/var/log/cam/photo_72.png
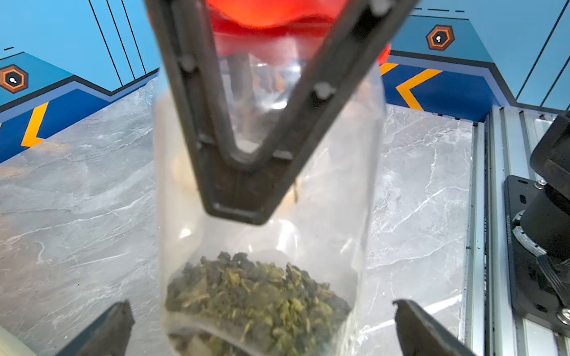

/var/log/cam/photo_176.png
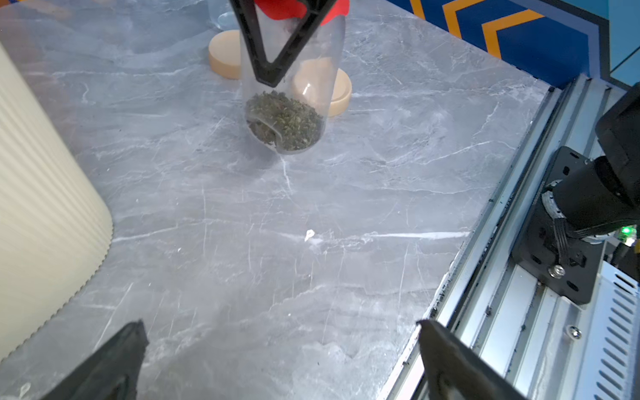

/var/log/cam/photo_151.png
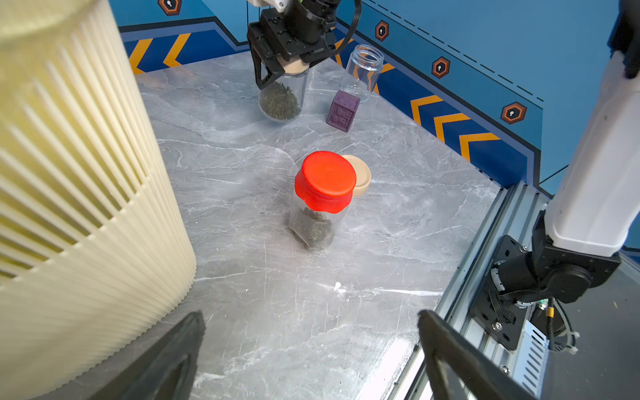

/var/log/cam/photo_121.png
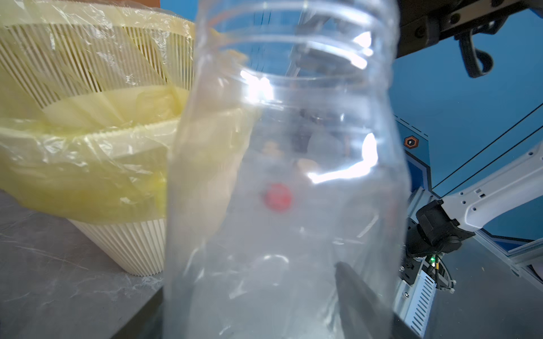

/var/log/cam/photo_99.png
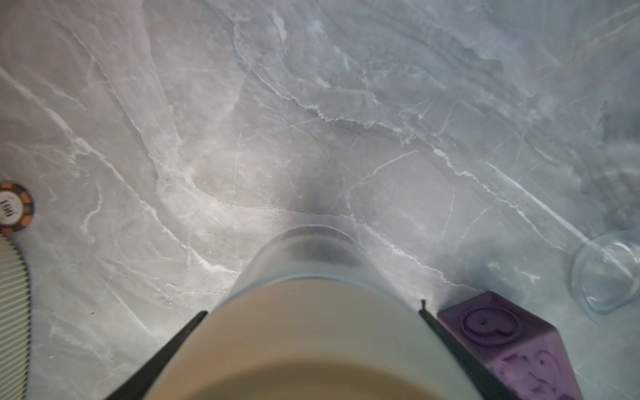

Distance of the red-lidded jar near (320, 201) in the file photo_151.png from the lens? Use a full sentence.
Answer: In camera coordinates, the red-lidded jar near (320, 201) in the file photo_151.png has a depth of 24.8 cm.
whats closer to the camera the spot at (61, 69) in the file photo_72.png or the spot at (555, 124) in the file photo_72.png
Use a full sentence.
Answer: Of the spot at (61, 69) in the file photo_72.png and the spot at (555, 124) in the file photo_72.png, the lower depth value goes to the spot at (555, 124) in the file photo_72.png.
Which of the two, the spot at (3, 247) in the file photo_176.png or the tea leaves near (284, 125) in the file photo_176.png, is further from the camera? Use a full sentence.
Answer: As for the spot at (3, 247) in the file photo_176.png and the tea leaves near (284, 125) in the file photo_176.png, the farther away is the tea leaves near (284, 125) in the file photo_176.png.
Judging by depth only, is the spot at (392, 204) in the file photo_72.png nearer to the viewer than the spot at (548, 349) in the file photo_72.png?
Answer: No.
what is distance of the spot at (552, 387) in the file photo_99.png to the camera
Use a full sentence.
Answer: The spot at (552, 387) in the file photo_99.png is at a depth of 15.1 cm.
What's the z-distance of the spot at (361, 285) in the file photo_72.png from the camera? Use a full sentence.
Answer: The distance from the camera to the spot at (361, 285) in the file photo_72.png is 30.2 cm.
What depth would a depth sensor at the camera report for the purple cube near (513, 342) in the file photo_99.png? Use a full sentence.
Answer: Judging by eye, the purple cube near (513, 342) in the file photo_99.png is 15.1 cm from the camera.
